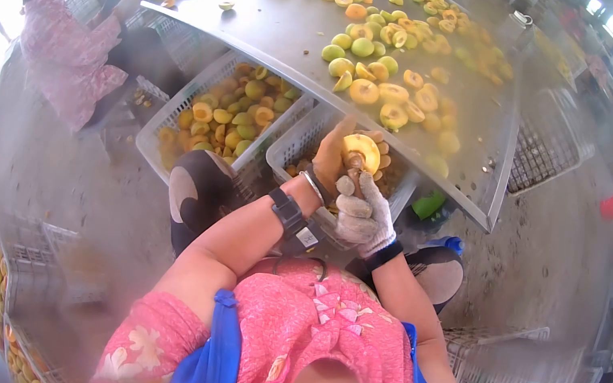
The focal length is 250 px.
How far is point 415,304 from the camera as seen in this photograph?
32.9 cm

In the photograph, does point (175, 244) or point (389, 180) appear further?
point (389, 180)

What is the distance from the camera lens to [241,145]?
0.701m

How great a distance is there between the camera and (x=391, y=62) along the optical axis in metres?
0.565

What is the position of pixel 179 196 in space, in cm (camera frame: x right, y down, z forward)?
(-23.6, 1.1, 41.4)

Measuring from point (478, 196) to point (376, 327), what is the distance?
434 millimetres

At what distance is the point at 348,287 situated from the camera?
0.350 meters

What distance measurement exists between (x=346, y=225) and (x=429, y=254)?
21.8 centimetres

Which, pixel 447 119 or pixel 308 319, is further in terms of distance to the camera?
pixel 447 119

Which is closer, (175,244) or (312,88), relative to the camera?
(175,244)

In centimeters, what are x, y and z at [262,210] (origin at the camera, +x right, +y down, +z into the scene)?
(-6.4, 2.9, 35.8)

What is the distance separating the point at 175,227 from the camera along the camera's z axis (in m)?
0.419

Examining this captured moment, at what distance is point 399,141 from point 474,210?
0.216 m

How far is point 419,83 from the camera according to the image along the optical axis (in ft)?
1.831

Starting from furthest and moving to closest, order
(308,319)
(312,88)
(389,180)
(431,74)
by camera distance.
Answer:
(389,180)
(431,74)
(312,88)
(308,319)

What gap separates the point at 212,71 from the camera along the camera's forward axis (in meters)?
0.735

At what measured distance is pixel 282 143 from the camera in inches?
25.64

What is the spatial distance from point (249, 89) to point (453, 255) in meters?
0.734

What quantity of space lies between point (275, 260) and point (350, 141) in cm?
22.0

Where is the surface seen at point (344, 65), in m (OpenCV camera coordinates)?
(0.089, -0.304, 0.533)

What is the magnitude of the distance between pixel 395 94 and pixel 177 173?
1.620ft

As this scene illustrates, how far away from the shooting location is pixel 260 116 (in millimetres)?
728

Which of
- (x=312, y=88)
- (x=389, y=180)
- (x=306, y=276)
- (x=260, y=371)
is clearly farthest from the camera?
(x=389, y=180)
